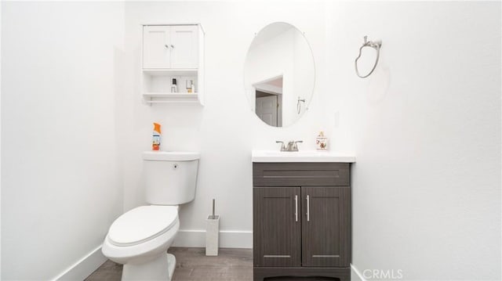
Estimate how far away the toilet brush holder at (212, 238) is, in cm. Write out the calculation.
Opposite edges: (212, 215), (211, 256)
Actual size ≈ 33.4 cm
Size in pixels = √((212 − 211)² + (256 − 215)²) = 41 px
Focal length ≈ 200 px
Depth = focal length × actual size / size in pixels = 200 × 33.4 / 41 = 162.9 cm
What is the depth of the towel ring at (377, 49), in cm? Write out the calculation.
Opposite edges: (377, 39), (362, 78)
Actual size ≈ 21.0 cm
Size in pixels = √((377 − 362)² + (78 − 39)²) = 42 px
Depth = focal length × actual size / size in pixels = 200 × 21.0 / 42 = 100.0 cm
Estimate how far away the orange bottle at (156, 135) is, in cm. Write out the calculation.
Opposite edges: (156, 122), (156, 150)
Actual size ≈ 24.1 cm
Size in pixels = 150 − 122 = 28 px
Depth = focal length × actual size / size in pixels = 200 × 24.1 / 28 = 172.1 cm
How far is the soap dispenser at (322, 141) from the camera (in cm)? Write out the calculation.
Opposite edges: (321, 131), (321, 150)
Actual size ≈ 16.3 cm
Size in pixels = 150 − 131 = 19 px
Depth = focal length × actual size / size in pixels = 200 × 16.3 / 19 = 171.6 cm
